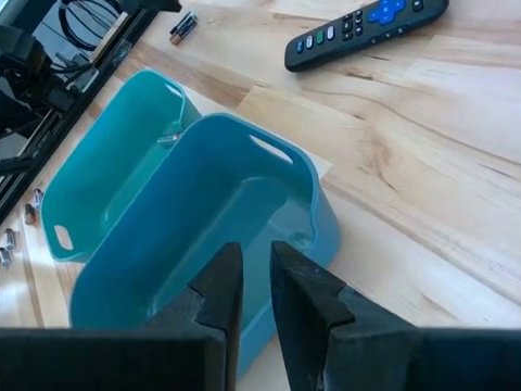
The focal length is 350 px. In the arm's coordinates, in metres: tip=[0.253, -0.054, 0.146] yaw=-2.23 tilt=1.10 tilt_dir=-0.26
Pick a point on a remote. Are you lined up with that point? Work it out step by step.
Remote: at (382, 21)
Going straight down, the gripper lands at: (394, 345)
Error right in the picture ≈ 0.065 m (measured in the arm's xy plane; from this camera angle, the point appears left of the landing spot)
Error up in the picture ≈ 0.243 m
Picture right, in the arm's axes = (cos(yaw), sin(yaw)) = (cos(-2.23), sin(-2.23)) = (-0.612, -0.790)
Picture up, in the arm's axes = (-sin(yaw), cos(yaw)) = (0.790, -0.612)
Move = error right · picture right + error up · picture up = 0.065 · (-0.612, -0.790) + 0.243 · (0.790, -0.612) = (0.152, -0.200) m
Goal = tip + move = (0.253, -0.054) + (0.152, -0.200) = (0.405, -0.254) m
Length of the move = √(0.152² + (-0.200)²) = 0.251 m
Lined up (within 0.02 m)? 0.251 ≥ 0.02, so no
